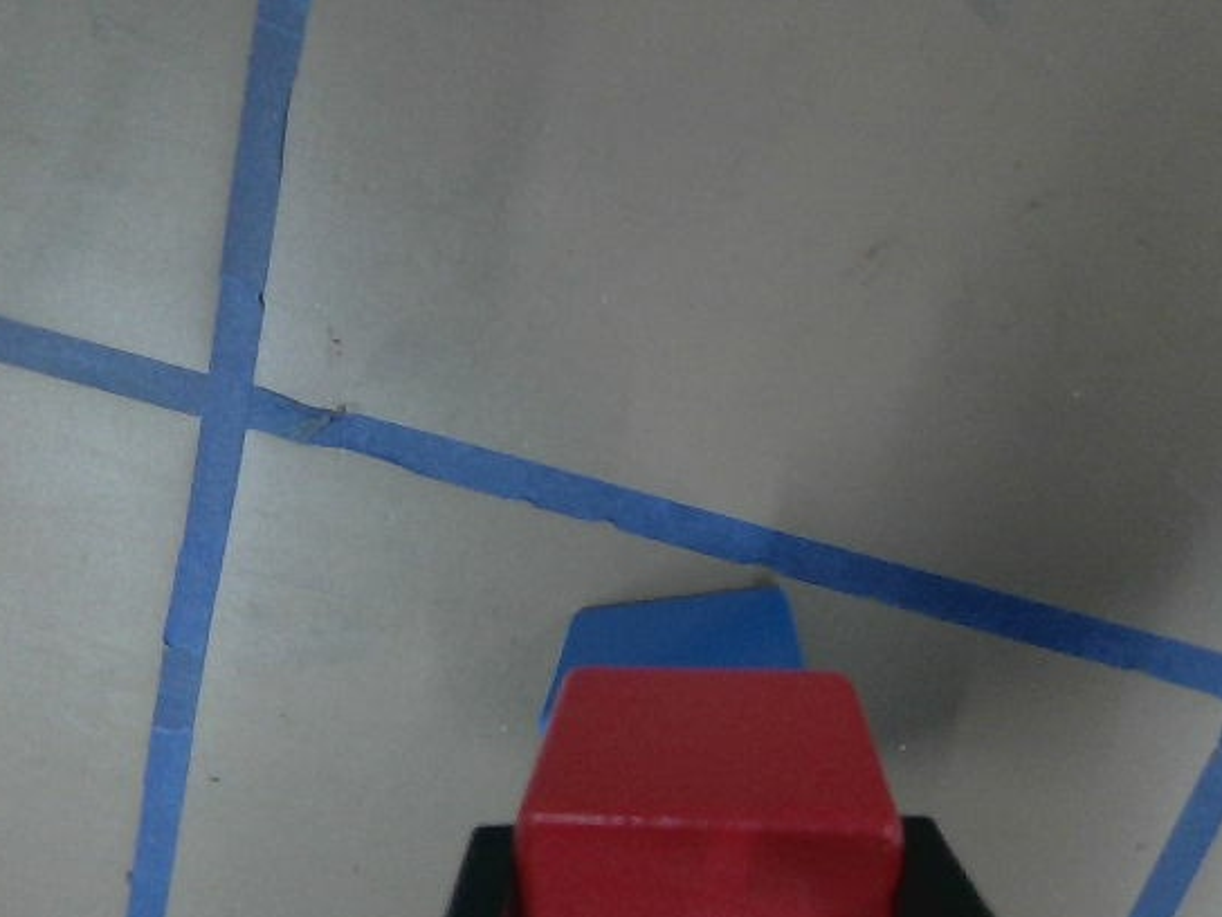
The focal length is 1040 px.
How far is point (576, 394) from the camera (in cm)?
22.1
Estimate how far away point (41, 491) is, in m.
0.24
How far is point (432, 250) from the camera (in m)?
0.21
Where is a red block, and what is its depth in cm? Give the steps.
Position in the image: (710, 828)
Edges: (517, 854), (899, 854)
Span in pixels = 899 - 517 = 382 px
Actual span ≈ 5.1 cm
Distance from the camera = focal length × actual span / span in pixels = 1040 × 5.1 / 382 = 13.9 cm
